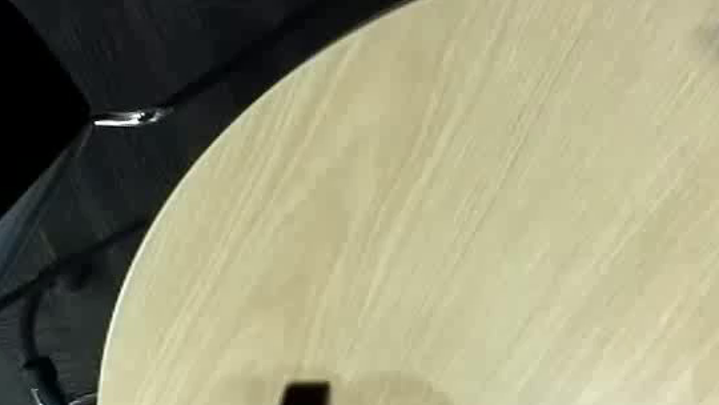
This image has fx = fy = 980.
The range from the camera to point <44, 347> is 170 cm.
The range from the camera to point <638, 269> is 60 cm.
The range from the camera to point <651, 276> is 60 cm.
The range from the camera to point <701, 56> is 54 cm.
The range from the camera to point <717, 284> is 59 cm.
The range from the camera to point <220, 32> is 143 cm.
